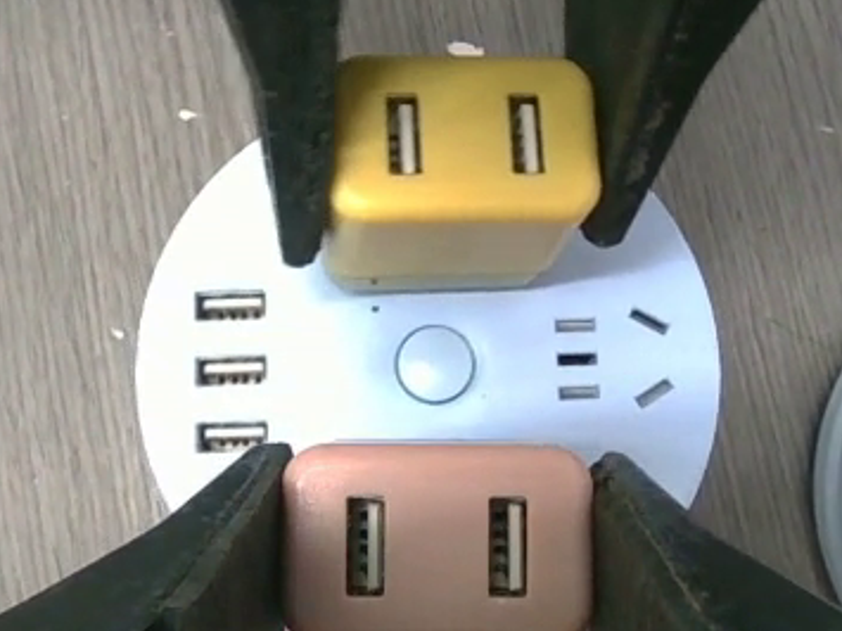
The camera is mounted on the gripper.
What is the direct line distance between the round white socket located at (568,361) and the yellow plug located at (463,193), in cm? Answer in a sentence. The segment joining the round white socket located at (568,361) and the yellow plug located at (463,193) has a length of 5.4 cm.
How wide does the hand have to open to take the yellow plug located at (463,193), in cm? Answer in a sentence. A gripper closing on the yellow plug located at (463,193) needs an opening of about 3.8 cm.
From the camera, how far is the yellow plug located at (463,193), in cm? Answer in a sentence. The camera is separated from the yellow plug located at (463,193) by 14.8 cm.
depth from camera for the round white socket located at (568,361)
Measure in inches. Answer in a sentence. The round white socket located at (568,361) lies at roughly 7.5 in from the camera.
